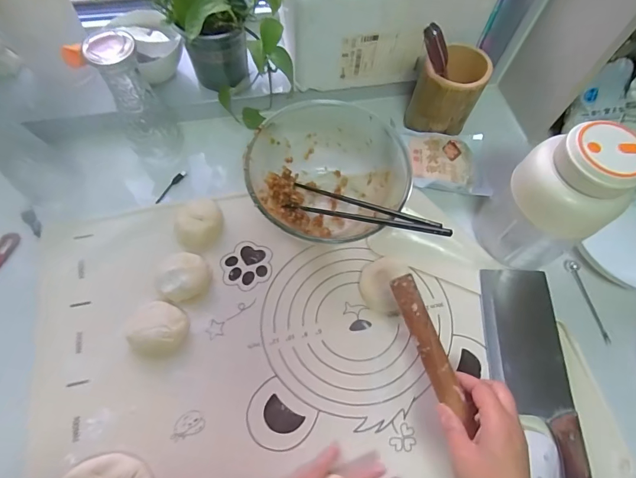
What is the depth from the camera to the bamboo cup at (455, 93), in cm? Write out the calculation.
Edge pixels: (465, 44), (434, 132)
Real span parallel to the image plane ≈ 13.6 cm
Span in pixels = √((465 - 434)² + (132 - 44)²) = 93 px
Focal length ≈ 380 px
Depth = focal length × real span / span in pixels = 380 × 13.6 / 93 = 55.6 cm
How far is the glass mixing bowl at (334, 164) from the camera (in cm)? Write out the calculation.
Edge pixels: (244, 171), (412, 171)
Real span parallel to the image plane ≈ 22.7 cm
Span in pixels = 412 - 244 = 168 px
Depth = focal length × real span / span in pixels = 380 × 22.7 / 168 = 51.3 cm
